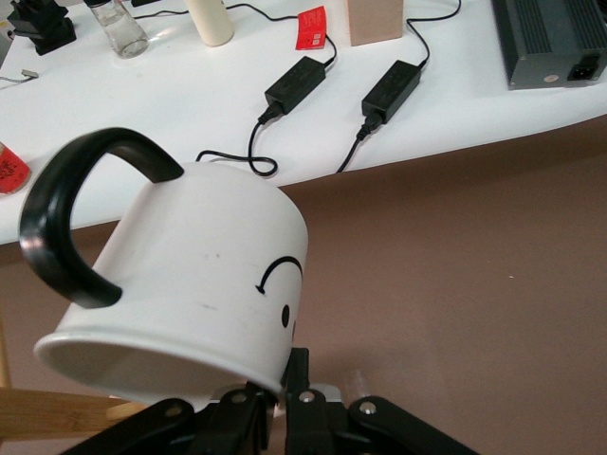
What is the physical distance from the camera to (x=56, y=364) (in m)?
0.130

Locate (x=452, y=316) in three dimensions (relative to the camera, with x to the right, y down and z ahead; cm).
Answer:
(16.4, 9.5, 41.0)

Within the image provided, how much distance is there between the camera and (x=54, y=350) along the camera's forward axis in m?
0.122

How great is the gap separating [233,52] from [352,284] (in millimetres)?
536

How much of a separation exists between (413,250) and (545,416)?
21.1cm

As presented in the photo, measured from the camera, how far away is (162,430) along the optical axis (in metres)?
0.101

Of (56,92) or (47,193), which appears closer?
(47,193)

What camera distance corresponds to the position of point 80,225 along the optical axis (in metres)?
0.572

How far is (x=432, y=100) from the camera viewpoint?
1.894 feet

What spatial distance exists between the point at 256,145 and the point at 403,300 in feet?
1.095

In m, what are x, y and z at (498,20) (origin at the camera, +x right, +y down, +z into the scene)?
(0.329, -0.362, 0.623)

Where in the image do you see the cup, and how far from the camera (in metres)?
(191, 285), 0.114 metres

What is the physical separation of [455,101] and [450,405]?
1.427 feet

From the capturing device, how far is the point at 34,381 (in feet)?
1.491

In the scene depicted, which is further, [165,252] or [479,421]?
[479,421]

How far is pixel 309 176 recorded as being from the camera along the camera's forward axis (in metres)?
0.545

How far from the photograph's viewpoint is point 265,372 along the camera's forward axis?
118 mm

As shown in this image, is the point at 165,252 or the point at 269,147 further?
the point at 269,147
